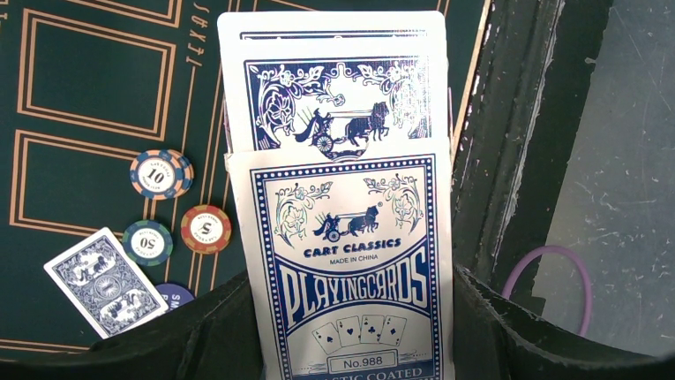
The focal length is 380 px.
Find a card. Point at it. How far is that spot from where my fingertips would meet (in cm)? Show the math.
Where the fingertips would meet: pixel (359, 269), depth ≈ 14.8 cm
Card: pixel (100, 278), depth ≈ 32.4 cm
Ahead = object depth - fingertip depth = 32.4 - 14.8 = 17.6 cm
Right of the fingertips ≈ -23.4 cm
Down from the fingertips ≈ 3.8 cm
Straight-line distance = √(ahead² + right² + down²) = √(17.6² + (-23.4)² + 3.8²) = 29.5 cm
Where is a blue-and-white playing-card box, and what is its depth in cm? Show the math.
Pixel: (347, 233)
Opposite edges: (250, 281), (450, 265)
Size in the image = √((450 - 250)² + (281 - 265)²) = 201 px
Physical size ≈ 6.2 cm
Depth = focal length × physical size / size in the image = 380 × 6.2 / 201 = 11.7 cm
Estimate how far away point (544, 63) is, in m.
0.349
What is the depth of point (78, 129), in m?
0.304
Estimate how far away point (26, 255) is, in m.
0.315
